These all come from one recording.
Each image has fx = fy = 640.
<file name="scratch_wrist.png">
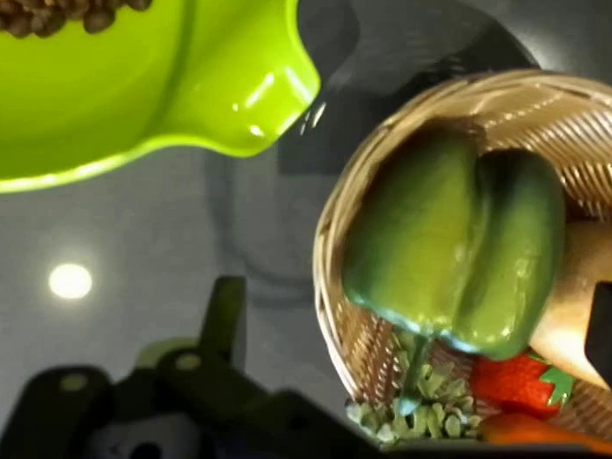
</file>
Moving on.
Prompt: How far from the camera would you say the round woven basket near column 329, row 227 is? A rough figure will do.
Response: 24 cm

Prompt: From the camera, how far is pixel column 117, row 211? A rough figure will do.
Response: 29 cm

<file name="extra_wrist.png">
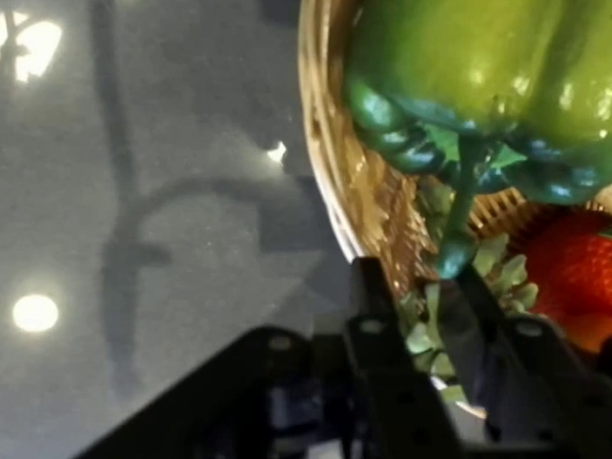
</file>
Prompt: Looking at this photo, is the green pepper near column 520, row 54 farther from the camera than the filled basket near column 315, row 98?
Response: no

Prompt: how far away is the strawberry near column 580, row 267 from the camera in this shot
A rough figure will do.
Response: 23 cm

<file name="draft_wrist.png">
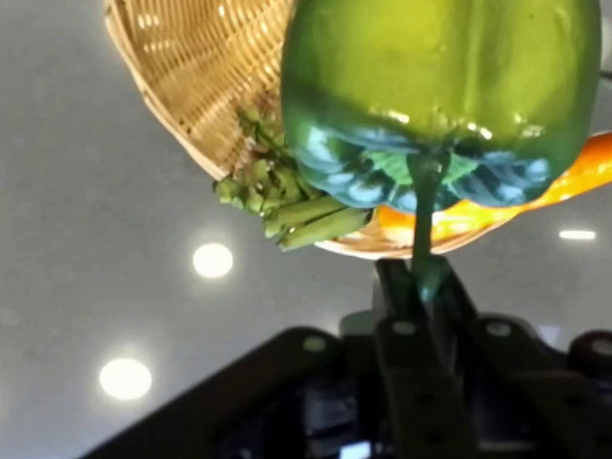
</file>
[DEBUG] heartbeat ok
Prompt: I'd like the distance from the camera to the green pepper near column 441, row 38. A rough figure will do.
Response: 14 cm

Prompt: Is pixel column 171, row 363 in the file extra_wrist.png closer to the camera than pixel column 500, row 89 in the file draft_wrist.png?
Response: no

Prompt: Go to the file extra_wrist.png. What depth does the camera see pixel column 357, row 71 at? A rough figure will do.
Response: 16 cm

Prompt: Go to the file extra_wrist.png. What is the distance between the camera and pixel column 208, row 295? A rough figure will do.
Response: 25 cm

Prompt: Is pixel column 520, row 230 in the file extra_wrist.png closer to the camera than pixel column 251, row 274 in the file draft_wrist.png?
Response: yes

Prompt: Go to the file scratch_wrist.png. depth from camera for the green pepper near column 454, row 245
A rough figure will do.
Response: 23 cm

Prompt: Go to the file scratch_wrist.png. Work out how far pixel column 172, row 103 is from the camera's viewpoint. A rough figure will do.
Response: 20 cm

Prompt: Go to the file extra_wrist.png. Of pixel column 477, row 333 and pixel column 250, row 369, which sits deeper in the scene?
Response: pixel column 477, row 333

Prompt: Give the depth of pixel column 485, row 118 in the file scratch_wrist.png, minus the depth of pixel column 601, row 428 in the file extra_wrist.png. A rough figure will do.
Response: 16 cm

